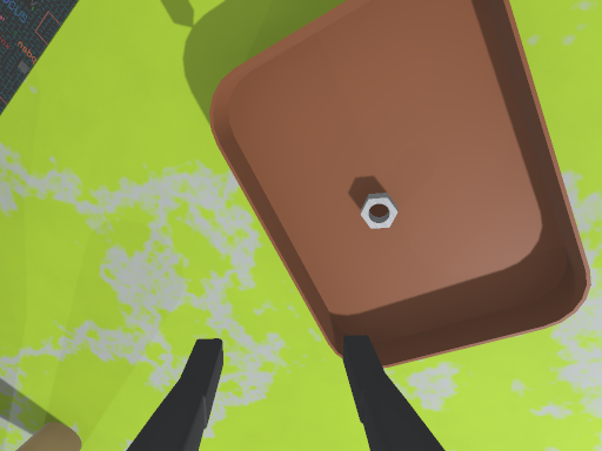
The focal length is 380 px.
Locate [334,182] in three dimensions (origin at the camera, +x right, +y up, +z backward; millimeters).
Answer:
(21, 27, -236)

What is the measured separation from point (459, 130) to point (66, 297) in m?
0.329

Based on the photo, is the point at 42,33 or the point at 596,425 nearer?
the point at 596,425

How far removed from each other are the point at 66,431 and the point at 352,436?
0.293 m

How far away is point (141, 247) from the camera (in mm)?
286

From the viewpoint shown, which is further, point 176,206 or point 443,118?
point 176,206

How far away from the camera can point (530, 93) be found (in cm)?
17.8

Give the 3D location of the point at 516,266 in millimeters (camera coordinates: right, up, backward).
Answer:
(134, -25, -235)

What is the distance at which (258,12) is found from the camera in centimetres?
21.0

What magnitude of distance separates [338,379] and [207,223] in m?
0.160

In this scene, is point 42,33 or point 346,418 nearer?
point 346,418

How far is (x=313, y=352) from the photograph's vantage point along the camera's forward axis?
0.966 feet

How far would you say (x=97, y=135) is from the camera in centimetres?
25.8

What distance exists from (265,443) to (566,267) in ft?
0.934

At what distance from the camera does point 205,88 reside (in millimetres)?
232

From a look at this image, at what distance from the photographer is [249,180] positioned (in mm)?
234

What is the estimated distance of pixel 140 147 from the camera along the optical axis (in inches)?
10.04
